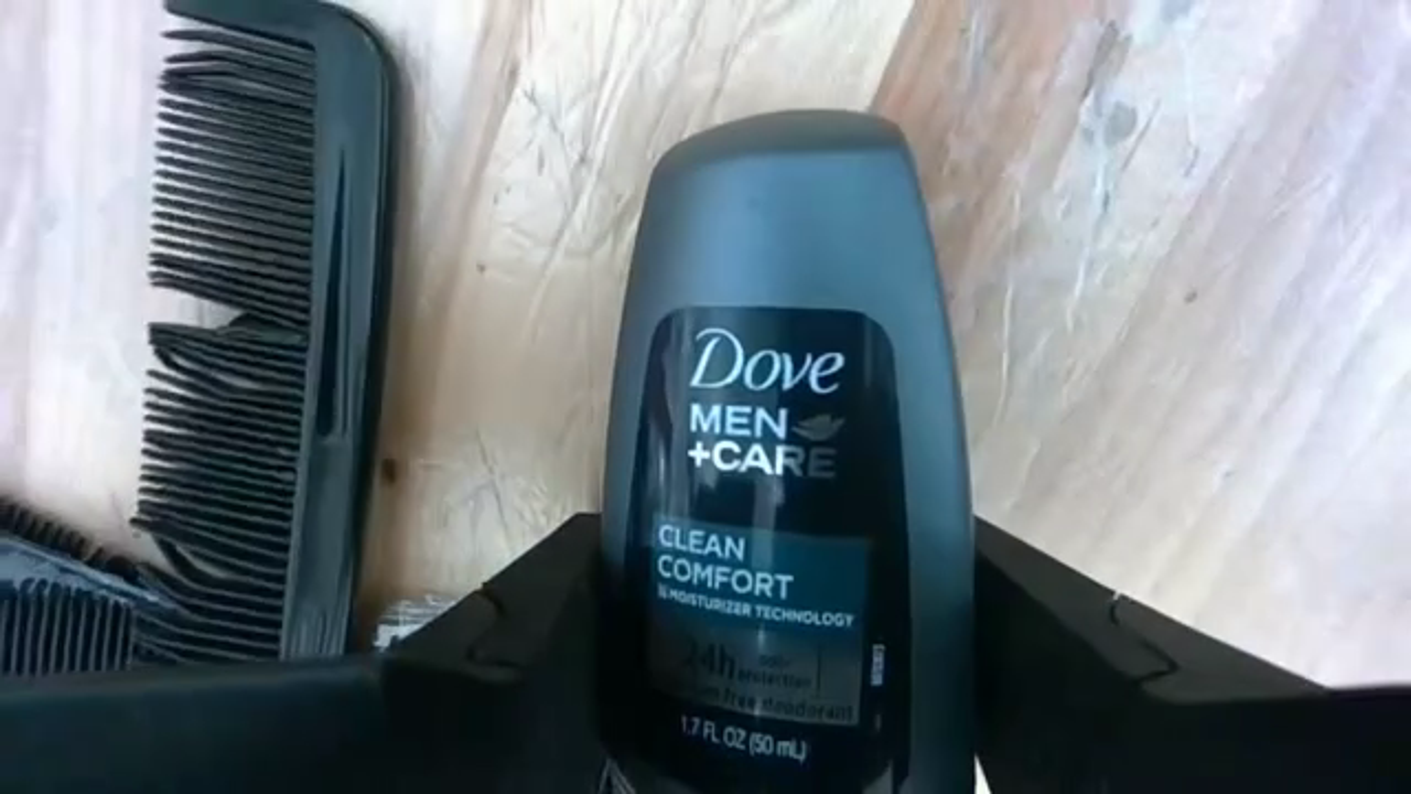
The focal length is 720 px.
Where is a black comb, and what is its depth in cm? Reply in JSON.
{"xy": [272, 212], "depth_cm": 8.8}
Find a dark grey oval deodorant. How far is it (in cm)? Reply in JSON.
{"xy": [790, 543], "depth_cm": 7.6}
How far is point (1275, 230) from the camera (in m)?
0.092
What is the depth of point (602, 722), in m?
0.081
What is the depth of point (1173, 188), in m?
0.090
